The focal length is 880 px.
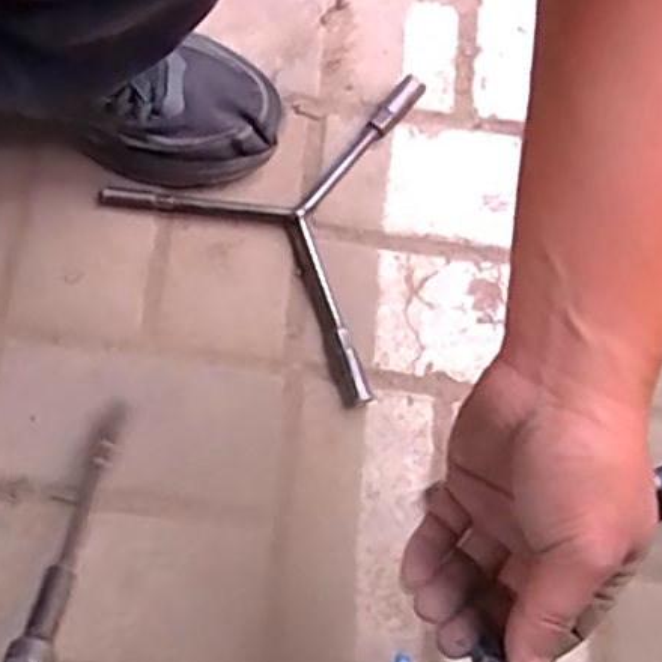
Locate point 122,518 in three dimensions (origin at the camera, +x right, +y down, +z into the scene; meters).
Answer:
(-0.127, 0.114, 0.524)

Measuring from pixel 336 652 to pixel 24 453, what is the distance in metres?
0.224

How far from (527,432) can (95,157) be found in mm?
371

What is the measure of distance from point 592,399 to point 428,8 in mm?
421

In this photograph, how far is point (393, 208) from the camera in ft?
2.002

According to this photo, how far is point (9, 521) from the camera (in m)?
0.518

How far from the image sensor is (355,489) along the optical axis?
0.554m

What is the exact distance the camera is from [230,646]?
20.44 inches

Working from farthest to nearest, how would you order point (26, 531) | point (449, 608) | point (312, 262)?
point (312, 262)
point (26, 531)
point (449, 608)

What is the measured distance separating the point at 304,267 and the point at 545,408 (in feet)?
0.930

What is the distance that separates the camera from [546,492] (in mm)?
328

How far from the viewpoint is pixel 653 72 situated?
0.288 meters

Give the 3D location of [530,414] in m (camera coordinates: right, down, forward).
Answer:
(0.072, 0.031, 0.337)

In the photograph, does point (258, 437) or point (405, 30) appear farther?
point (405, 30)

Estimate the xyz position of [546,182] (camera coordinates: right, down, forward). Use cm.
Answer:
(7.4, -5.2, 31.9)

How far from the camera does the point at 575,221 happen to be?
31.4 cm

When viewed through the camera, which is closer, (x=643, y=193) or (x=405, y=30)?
(x=643, y=193)

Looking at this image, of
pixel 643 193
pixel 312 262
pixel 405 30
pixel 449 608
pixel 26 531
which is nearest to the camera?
pixel 643 193

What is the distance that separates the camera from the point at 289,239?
59.5cm

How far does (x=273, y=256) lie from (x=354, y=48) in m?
0.169

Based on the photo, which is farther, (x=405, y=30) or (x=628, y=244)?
(x=405, y=30)

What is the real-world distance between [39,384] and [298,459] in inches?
6.78

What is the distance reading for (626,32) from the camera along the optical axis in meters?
0.288
